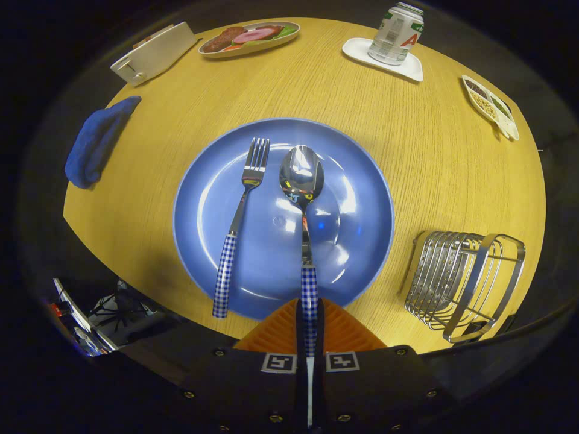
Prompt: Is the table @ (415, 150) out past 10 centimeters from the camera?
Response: Yes.

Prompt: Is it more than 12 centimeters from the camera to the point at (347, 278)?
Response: Yes.

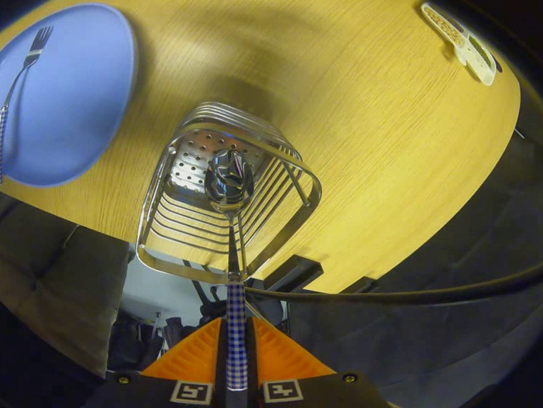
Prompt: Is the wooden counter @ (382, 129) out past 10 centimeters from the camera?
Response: Yes.

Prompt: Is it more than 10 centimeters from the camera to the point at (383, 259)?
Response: Yes.

